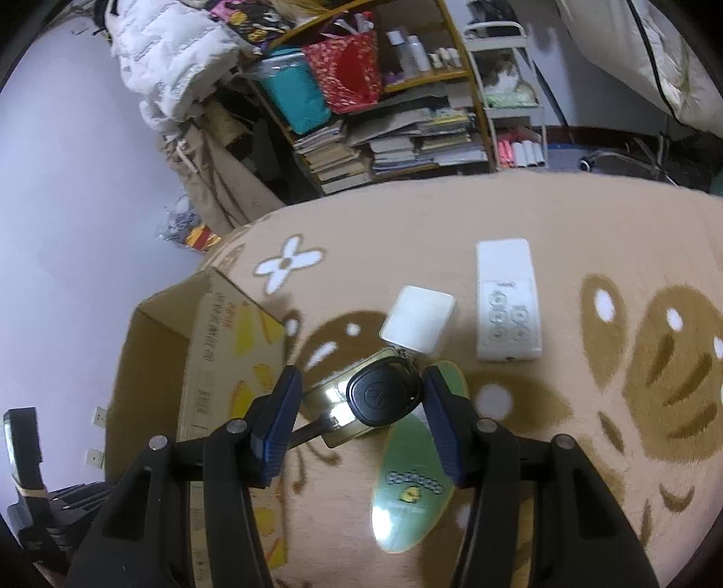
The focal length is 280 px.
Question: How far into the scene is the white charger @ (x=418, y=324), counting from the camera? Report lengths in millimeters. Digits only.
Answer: 201

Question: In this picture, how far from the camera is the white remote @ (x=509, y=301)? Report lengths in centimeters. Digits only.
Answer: 18.9

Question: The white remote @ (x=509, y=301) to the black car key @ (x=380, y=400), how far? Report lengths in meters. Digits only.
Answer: 0.138

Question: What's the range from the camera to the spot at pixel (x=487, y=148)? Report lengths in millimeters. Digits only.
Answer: 773

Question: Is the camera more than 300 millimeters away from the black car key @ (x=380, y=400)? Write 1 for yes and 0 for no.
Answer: 0

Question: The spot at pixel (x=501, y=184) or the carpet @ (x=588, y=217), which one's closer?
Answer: carpet @ (x=588, y=217)

